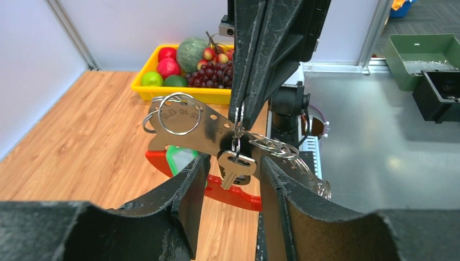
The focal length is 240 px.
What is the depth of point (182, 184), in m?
0.095
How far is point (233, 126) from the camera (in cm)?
14.1
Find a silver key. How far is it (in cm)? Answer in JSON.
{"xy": [242, 167], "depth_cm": 14.3}
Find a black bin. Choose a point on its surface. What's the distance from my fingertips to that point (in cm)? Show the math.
Where the fingertips would meet: pixel (232, 160), depth: about 14.9 cm
Black bin: pixel (436, 93), depth: about 55.6 cm
Ahead = object depth - fingertip depth = 55.6 - 14.9 = 40.7 cm
Right of the fingertips: about 48.7 cm
Down from the fingertips: about -11.1 cm
Straight-line distance = sqrt(ahead^2 + right^2 + down^2) = sqrt(40.7^2 + 48.7^2 + (-11.1)^2) = 64.4 cm
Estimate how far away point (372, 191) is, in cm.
49.1
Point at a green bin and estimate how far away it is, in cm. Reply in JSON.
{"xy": [422, 51], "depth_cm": 76.8}
